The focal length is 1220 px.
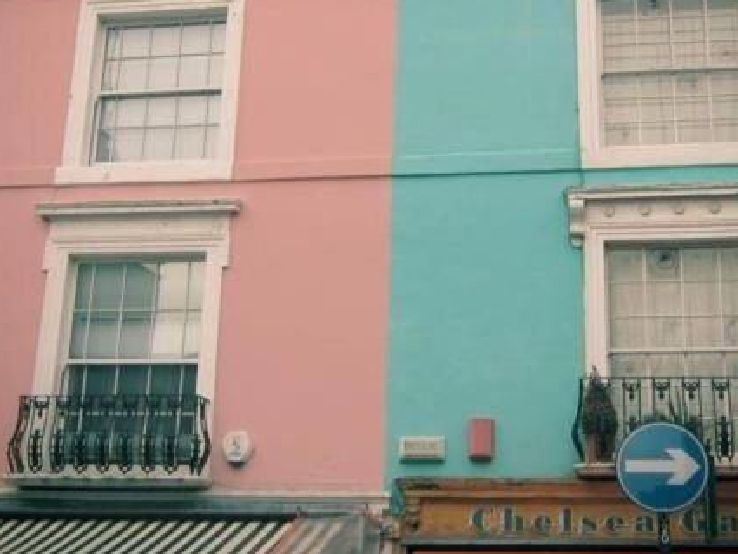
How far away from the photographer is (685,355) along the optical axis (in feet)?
35.4

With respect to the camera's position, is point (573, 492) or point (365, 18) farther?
point (365, 18)

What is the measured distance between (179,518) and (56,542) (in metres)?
1.09

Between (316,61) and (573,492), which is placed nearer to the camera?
(573,492)

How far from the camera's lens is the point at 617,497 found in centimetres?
1026

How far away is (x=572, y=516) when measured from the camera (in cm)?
1031

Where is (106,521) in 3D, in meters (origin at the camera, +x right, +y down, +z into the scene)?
(-2.32, 2.16, 11.08)

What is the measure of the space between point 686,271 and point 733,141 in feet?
4.55

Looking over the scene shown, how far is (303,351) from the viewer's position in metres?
11.5

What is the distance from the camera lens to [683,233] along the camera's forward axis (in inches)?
431

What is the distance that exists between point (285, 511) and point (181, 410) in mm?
1393

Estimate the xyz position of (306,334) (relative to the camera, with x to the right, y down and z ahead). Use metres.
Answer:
(-0.58, 0.53, 11.51)

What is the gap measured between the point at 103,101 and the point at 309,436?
169 inches

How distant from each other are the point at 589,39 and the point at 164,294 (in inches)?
191

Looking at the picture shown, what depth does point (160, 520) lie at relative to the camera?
36.4 feet

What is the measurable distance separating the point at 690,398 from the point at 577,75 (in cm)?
331

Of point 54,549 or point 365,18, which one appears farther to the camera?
point 365,18

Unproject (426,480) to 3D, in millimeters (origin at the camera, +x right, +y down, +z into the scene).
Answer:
(494, 1731, 10593)

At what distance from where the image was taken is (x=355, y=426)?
11174mm

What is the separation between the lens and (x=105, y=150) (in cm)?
1271

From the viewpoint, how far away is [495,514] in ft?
34.3
